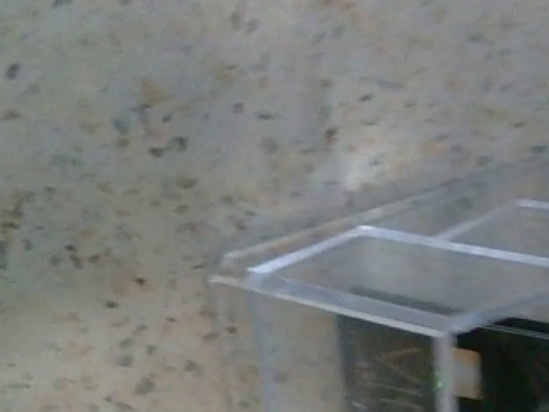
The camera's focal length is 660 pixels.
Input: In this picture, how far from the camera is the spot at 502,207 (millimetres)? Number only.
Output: 149
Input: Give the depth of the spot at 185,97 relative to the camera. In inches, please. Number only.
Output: 4.6
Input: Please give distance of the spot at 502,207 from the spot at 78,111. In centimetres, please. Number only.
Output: 9.2
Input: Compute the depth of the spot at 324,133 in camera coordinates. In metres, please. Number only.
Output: 0.132
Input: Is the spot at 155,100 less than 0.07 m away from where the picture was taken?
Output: No
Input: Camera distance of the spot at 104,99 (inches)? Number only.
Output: 4.4
